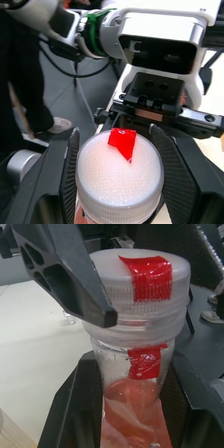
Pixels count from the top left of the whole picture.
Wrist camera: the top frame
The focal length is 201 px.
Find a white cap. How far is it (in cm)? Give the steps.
Position in the image: (119, 176)
Edge pixels: (75, 174), (161, 186)
Apparent size = √((161 − 75)² + (186 − 174)²) = 87 px
Physical size ≈ 3.5 cm
Distance = focal length × physical size ÷ apparent size = 201 × 3.5 ÷ 87 = 8.1 cm
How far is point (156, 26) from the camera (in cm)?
9.5
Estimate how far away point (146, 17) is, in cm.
9.9
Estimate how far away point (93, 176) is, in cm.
7.9
